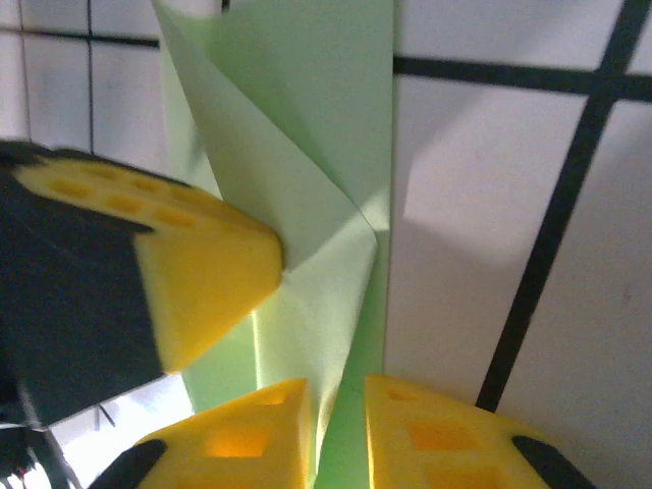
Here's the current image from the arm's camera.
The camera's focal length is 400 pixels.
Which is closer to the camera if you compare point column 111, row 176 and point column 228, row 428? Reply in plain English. Point column 228, row 428, I think.
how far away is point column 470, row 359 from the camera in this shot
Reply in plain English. Its depth is about 8.2 cm.
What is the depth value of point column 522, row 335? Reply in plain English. Maybe 7.5 cm.
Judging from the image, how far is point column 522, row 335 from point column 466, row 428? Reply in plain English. Roughly 2.1 cm.
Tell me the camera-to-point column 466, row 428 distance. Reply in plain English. Approximately 6.7 cm.
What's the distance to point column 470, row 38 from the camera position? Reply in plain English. Roughly 7.3 cm.
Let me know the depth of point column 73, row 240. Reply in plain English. 7.8 cm, roughly.
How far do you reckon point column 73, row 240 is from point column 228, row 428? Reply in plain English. Roughly 4.7 cm.
